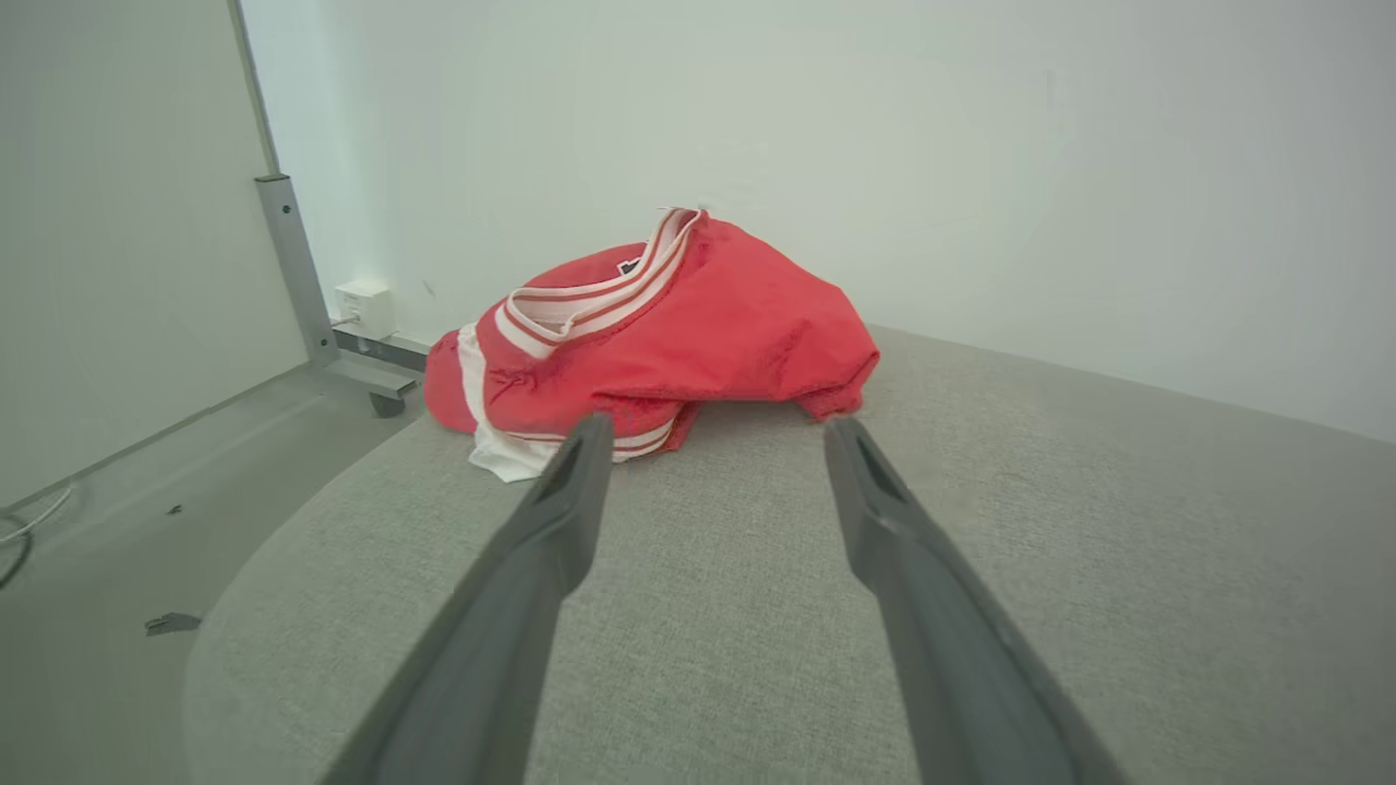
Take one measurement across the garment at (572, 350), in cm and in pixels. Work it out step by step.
True span ≈ 29.7 cm
Opposite edges: (425, 381), (843, 294)
Span in pixels = √((843 − 425)² + (381 − 294)²) = 427 px
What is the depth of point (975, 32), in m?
0.553
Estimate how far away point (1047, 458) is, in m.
0.333
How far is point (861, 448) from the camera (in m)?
0.097
